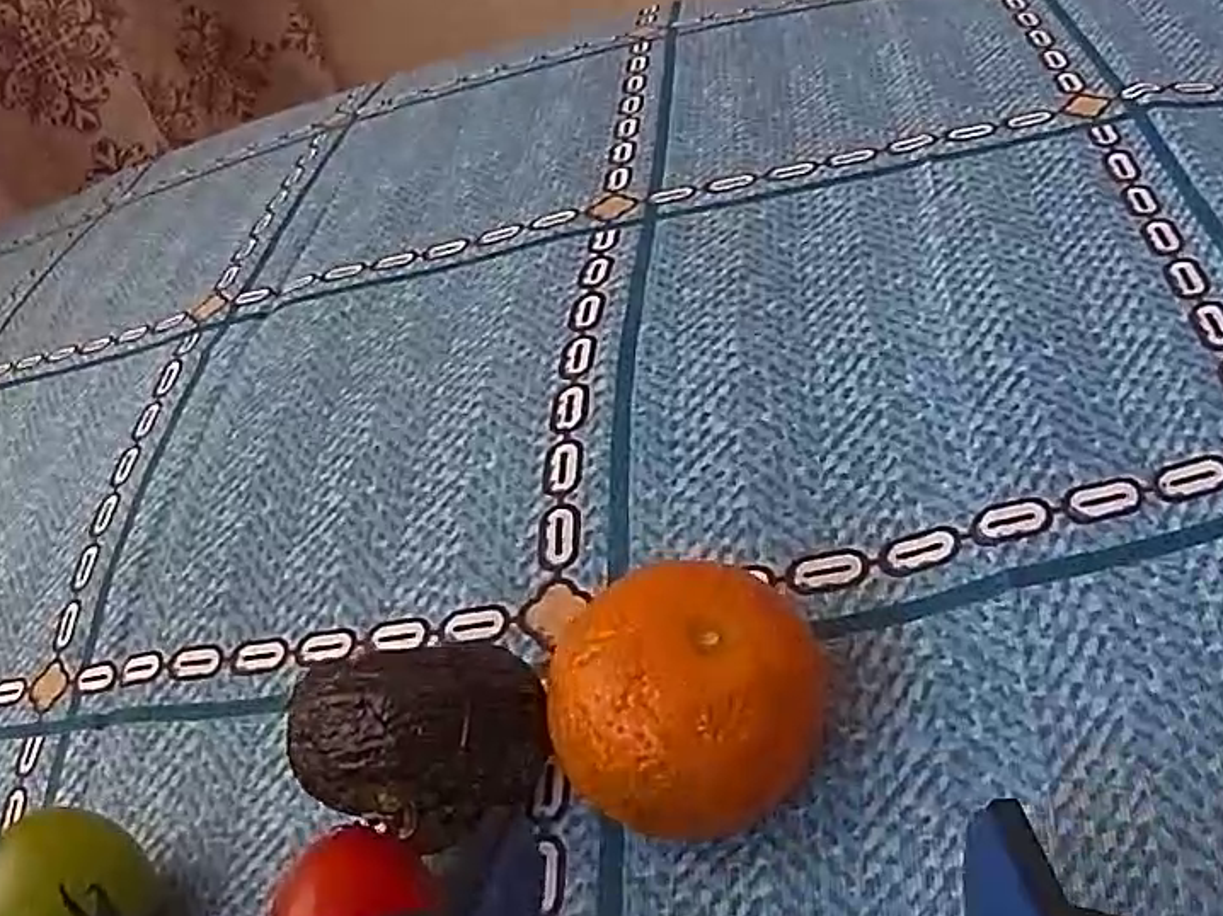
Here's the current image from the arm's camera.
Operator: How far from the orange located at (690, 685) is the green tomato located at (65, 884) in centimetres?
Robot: Approximately 10.6cm.
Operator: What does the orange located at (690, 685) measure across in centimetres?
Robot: Probably around 3.6cm.
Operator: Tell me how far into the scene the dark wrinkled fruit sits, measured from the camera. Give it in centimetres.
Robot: The camera is 13.4cm from the dark wrinkled fruit.
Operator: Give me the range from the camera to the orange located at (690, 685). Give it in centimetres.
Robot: Approximately 13.2cm.
